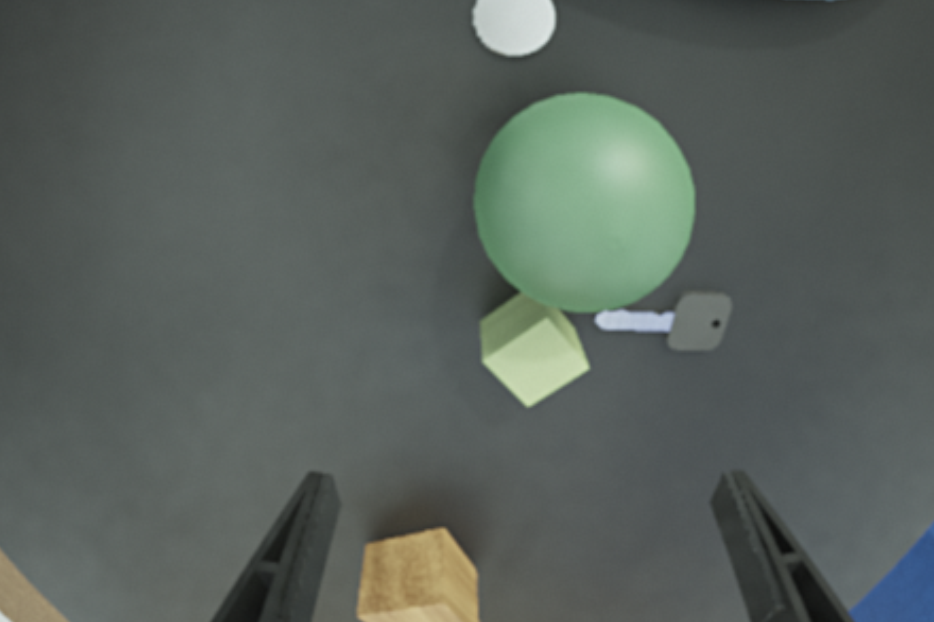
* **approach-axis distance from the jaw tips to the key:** 7.5 centimetres
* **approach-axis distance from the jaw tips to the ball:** 2.1 centimetres
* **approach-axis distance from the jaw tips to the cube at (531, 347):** 5.1 centimetres
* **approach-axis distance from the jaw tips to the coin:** 7.2 centimetres
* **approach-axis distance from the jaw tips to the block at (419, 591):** 3.6 centimetres
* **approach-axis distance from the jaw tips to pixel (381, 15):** 7.2 centimetres
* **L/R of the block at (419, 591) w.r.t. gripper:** left
